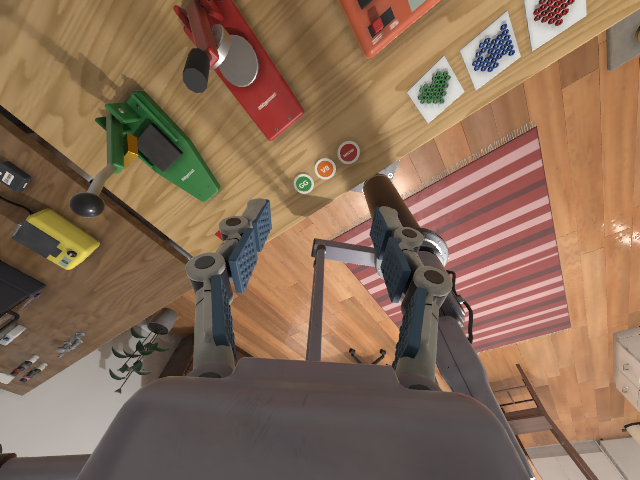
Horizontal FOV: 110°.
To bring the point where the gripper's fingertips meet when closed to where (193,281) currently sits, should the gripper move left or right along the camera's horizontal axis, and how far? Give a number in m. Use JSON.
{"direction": "left", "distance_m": 0.051}

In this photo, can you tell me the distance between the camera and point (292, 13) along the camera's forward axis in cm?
39.0

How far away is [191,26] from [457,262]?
6.091 feet

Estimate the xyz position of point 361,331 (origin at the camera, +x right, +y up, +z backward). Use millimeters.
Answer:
(405, -893, -2191)

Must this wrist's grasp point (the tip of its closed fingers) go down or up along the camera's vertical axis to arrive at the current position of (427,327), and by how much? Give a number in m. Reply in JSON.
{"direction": "down", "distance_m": 0.036}

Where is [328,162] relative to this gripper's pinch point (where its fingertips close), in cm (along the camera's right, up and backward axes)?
(1.9, 17.5, -38.6)

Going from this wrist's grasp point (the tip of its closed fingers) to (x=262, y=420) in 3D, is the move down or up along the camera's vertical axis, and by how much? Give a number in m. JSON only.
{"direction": "down", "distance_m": 0.039}

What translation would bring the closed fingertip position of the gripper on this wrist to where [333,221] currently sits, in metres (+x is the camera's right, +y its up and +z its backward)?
(0.090, 0.118, -1.373)

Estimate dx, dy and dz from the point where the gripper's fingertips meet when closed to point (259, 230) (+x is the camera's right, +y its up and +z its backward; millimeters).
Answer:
(-35, -1, 13)

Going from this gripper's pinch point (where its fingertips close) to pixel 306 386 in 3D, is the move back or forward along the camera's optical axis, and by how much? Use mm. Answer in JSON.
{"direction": "back", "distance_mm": 92}

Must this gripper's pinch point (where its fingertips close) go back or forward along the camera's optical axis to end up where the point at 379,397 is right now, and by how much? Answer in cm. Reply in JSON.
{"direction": "back", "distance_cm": 9.5}

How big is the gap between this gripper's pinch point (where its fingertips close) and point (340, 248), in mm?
412

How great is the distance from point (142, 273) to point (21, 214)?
33.9 cm

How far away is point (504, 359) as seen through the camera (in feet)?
7.765

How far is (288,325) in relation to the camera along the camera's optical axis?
2184 mm

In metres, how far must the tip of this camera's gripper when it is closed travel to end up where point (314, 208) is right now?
0.467

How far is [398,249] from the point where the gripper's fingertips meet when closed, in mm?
50

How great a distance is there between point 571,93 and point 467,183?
21.72 inches

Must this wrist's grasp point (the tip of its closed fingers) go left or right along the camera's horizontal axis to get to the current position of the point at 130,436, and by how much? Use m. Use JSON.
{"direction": "left", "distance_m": 0.032}

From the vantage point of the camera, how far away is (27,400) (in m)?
1.454
